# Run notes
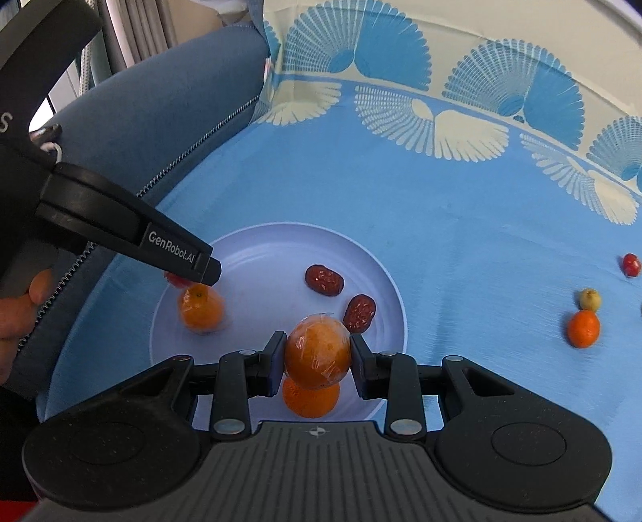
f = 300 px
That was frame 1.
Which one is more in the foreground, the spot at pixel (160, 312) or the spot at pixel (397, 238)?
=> The spot at pixel (160, 312).
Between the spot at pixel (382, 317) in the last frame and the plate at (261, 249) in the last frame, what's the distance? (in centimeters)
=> Around 12.8 centimetres.
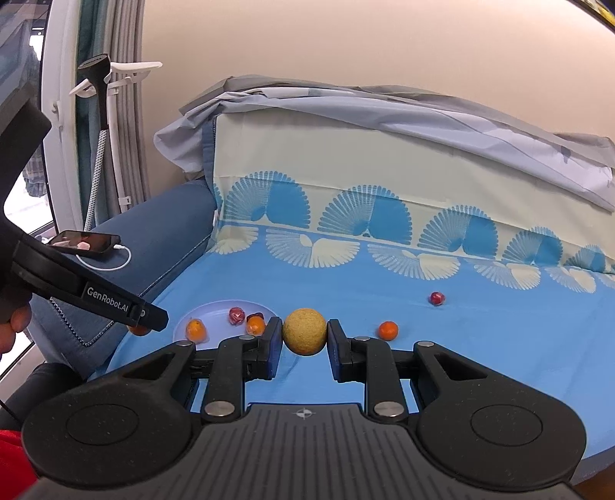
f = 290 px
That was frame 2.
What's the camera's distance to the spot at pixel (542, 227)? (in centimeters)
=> Around 71.7 centimetres.
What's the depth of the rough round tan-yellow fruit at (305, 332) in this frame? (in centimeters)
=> Around 13.1 centimetres.
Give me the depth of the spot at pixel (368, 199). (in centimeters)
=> Around 81.4 centimetres.
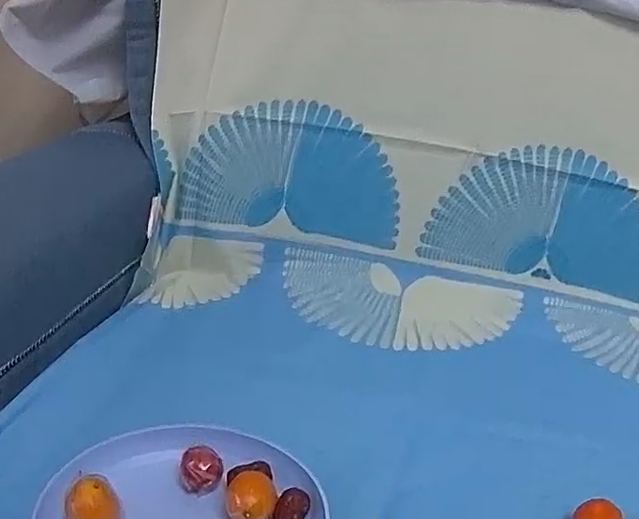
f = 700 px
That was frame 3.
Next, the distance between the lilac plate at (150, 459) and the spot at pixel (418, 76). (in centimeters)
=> Around 51.3 centimetres.
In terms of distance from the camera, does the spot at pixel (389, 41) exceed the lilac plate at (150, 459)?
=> Yes.
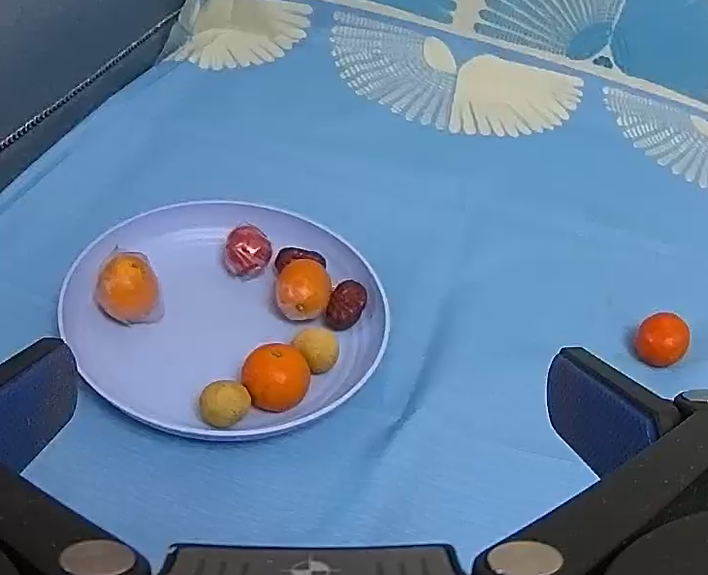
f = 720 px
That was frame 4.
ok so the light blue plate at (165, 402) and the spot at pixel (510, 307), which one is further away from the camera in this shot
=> The spot at pixel (510, 307).
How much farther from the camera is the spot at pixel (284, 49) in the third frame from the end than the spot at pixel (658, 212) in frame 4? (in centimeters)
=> 22.2 centimetres.
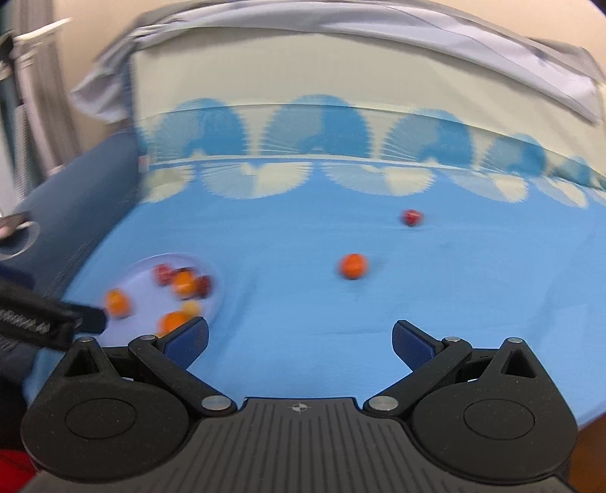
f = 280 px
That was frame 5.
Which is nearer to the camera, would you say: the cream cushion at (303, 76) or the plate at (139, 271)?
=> The plate.
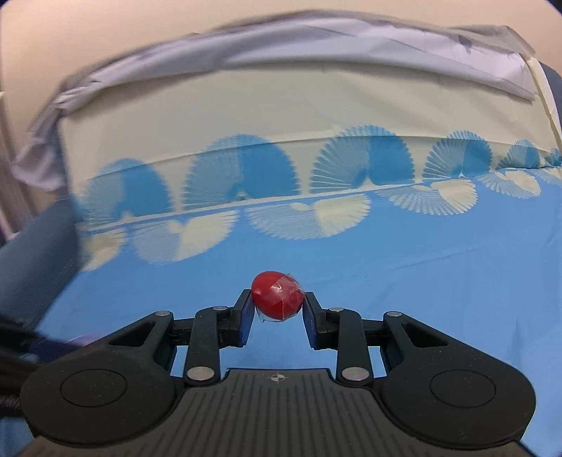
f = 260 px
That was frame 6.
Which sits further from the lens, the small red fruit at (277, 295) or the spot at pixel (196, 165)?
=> The spot at pixel (196, 165).
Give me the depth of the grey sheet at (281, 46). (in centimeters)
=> Around 48.0 centimetres.
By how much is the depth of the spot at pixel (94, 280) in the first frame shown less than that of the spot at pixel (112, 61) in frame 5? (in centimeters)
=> 26.4 centimetres.
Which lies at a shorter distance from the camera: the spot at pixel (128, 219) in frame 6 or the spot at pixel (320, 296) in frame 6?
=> The spot at pixel (320, 296) in frame 6.
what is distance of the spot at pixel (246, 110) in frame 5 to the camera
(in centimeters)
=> Around 62.7 centimetres.
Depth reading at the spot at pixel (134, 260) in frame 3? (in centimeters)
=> Around 80.5 centimetres.
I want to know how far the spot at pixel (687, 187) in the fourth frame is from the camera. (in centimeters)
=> Around 62.9 centimetres.
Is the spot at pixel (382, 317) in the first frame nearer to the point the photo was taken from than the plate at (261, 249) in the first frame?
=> Yes.
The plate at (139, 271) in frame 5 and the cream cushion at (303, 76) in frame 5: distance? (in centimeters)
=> Around 55.7 centimetres.
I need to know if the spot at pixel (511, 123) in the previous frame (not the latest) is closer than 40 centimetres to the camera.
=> No.
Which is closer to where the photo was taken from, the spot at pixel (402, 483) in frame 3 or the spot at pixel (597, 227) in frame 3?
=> The spot at pixel (402, 483) in frame 3.
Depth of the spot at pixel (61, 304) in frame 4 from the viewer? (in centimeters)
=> Around 41.0 centimetres.
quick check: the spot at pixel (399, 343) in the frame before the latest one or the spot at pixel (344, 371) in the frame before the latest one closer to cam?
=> The spot at pixel (399, 343) in the frame before the latest one.
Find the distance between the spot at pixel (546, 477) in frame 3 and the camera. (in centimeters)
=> Around 51.1 centimetres.
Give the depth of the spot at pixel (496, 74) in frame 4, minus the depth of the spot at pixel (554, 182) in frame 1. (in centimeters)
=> 39.2 centimetres.
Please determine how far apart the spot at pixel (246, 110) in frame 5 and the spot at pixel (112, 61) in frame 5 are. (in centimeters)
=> Around 44.3 centimetres.
